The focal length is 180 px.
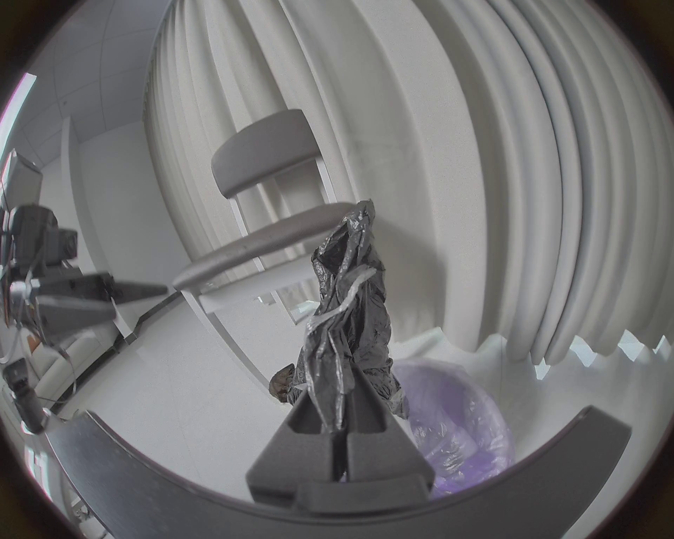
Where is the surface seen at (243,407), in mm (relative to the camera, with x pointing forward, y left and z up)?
(471, 306, -453)

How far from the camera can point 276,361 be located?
0.63 metres

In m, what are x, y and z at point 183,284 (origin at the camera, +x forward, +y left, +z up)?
(0.267, 0.275, -0.026)

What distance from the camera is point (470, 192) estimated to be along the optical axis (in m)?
0.24

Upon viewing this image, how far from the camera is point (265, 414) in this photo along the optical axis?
43.4cm

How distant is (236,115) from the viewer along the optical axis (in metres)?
0.54

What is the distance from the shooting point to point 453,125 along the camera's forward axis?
0.21 metres

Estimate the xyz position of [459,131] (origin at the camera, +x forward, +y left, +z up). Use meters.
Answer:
(0.205, -0.192, 0.216)

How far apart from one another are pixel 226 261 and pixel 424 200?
400 millimetres

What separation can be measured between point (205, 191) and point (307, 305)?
2.767 feet

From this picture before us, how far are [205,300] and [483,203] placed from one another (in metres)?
0.52

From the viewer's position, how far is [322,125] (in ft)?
1.33

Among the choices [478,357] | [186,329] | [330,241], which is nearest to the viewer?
[330,241]

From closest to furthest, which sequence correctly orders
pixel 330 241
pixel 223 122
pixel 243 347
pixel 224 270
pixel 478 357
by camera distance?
pixel 330 241
pixel 224 270
pixel 478 357
pixel 223 122
pixel 243 347

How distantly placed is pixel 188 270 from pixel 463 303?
0.56 meters

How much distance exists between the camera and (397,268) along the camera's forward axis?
1.382ft

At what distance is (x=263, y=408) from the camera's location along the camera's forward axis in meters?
0.46

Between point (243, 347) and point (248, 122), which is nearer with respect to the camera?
point (248, 122)

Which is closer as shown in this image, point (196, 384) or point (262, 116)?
point (262, 116)

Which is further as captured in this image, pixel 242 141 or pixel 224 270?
pixel 242 141

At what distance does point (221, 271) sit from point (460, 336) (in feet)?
1.80

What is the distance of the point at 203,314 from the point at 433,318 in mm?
587

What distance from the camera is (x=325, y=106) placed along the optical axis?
0.29 meters
